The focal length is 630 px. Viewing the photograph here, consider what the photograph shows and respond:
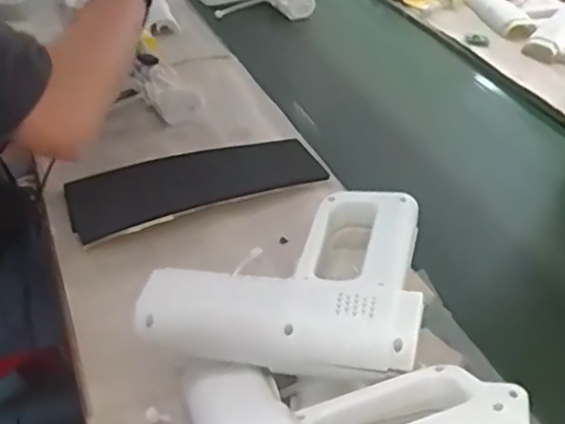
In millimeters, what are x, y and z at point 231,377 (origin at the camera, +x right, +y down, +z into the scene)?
(-37, 121, 458)

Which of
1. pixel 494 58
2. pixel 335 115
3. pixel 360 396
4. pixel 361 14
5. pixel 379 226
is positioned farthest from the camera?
pixel 335 115

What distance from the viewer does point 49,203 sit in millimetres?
747

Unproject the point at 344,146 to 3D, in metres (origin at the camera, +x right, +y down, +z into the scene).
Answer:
(0.184, -0.193, 1.873)

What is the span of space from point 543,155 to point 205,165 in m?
1.347

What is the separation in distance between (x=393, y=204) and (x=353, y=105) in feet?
4.046

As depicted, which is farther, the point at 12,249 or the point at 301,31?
the point at 301,31

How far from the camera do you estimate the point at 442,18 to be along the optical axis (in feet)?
4.620

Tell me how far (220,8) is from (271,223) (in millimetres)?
758

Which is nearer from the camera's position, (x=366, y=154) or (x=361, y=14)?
(x=361, y=14)

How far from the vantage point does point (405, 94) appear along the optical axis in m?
1.743

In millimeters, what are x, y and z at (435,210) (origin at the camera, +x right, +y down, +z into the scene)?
(477, -4, 1963)

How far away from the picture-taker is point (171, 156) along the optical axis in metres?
0.821

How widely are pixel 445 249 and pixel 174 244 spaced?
4.716 ft

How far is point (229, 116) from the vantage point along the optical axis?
0.892 meters

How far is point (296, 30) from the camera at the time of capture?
1.466 metres

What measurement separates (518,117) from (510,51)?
0.645 metres

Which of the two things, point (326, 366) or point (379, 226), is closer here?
point (326, 366)

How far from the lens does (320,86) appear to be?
1.698m

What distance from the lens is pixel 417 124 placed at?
6.212 feet

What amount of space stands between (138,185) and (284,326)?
0.412 meters

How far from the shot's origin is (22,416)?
130.4cm

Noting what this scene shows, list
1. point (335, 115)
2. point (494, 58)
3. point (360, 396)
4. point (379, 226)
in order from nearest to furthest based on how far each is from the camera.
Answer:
point (360, 396) < point (379, 226) < point (494, 58) < point (335, 115)
